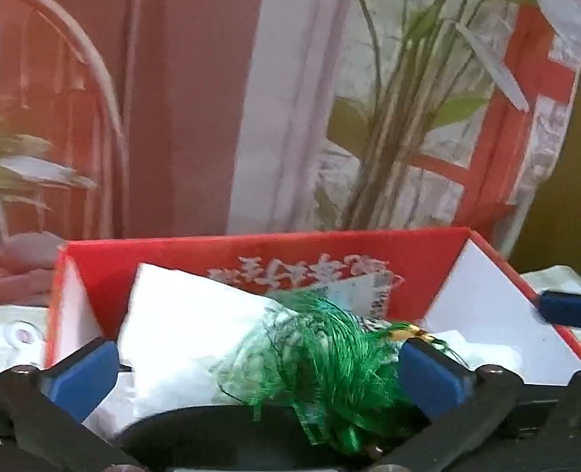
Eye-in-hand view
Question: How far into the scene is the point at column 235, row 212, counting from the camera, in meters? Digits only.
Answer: 0.457

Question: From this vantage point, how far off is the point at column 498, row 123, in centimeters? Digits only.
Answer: 46.6

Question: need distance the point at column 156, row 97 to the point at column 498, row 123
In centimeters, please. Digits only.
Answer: 36.7

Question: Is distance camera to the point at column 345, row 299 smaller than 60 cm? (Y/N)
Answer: Y.

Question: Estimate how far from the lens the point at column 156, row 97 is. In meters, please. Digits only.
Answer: 0.362

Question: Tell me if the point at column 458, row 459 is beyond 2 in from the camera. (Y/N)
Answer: Y.

